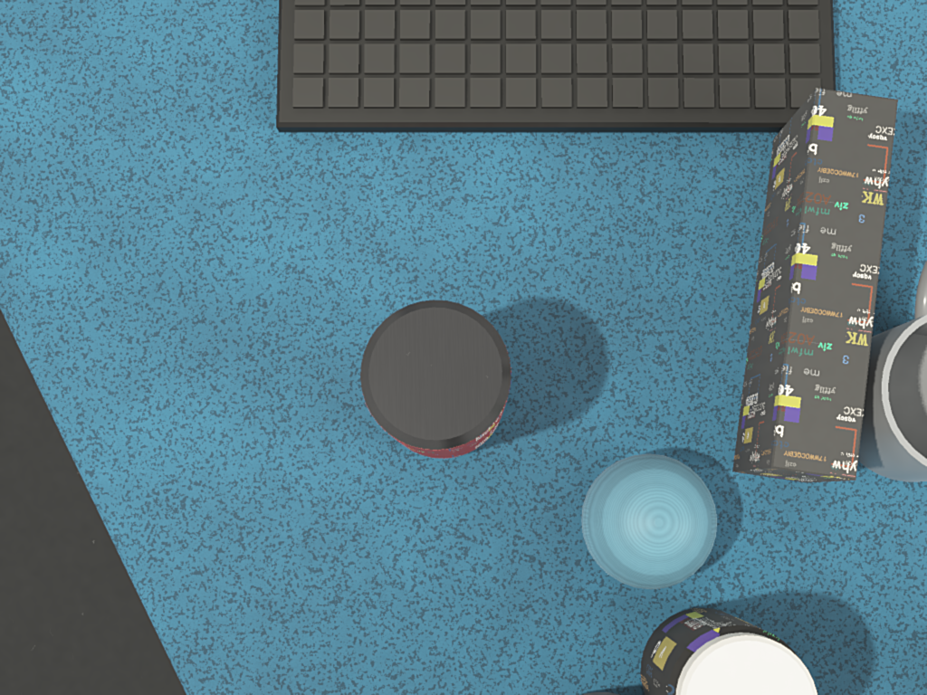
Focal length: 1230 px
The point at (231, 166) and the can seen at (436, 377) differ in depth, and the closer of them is the can seen at (436, 377).
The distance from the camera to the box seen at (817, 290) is 57.1 centimetres.
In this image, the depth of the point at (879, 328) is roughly 65.5 centimetres.
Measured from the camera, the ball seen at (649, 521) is 57.8 centimetres away.
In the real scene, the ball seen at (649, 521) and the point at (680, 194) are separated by 18.9 centimetres, point to point.
